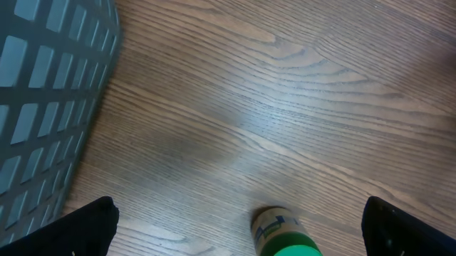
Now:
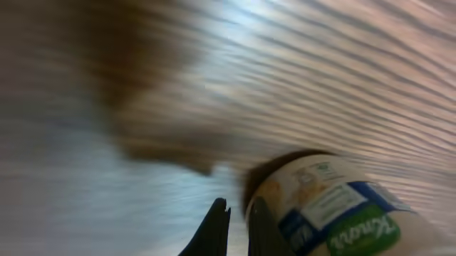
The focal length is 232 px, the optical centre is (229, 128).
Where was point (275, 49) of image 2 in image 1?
[301, 179]
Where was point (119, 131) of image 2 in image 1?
[254, 195]
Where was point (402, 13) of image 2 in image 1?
[342, 173]
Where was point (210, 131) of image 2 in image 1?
[279, 200]
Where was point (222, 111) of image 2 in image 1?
[284, 194]
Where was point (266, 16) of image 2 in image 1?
[299, 170]
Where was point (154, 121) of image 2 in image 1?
[264, 194]
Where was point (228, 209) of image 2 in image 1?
on the gripper
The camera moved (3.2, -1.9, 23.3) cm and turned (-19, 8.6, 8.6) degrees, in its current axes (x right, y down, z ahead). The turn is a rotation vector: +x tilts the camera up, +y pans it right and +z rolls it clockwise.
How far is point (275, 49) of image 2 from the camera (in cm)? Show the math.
In image 1: (301, 179)
Lens distortion: small
Without the rotation = (301, 179) rotated by (19, -8.6, -8.6) degrees = (264, 93)
Parallax in y = 93 - 49 = 44 px
Pixels from centre = 93 - 128 = -35 px
Depth = (focal length × move down - pixels from centre × move ahead) / parallax = (232 × (-1.9) - (-35) × 23.3) / 44 = (-440.8 - (-815.5)) / 44 = 374.7 / 44 = 8.5 cm
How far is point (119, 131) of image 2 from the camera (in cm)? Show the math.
In image 1: (254, 195)
Lens distortion: small
Without the rotation = (254, 195) rotated by (19, -8.6, -8.6) degrees = (222, 115)
Parallax in x = 222 - 119 = 103 px
Pixels from centre = 222 - 229 = -7 px
Depth = (focal length × move right - pixels from centre × move ahead) / parallax = (232 × 3.2 - (-7) × 23.3) / 103 = (742.4 - (-163.1)) / 103 = 905.5 / 103 = 8.8 cm
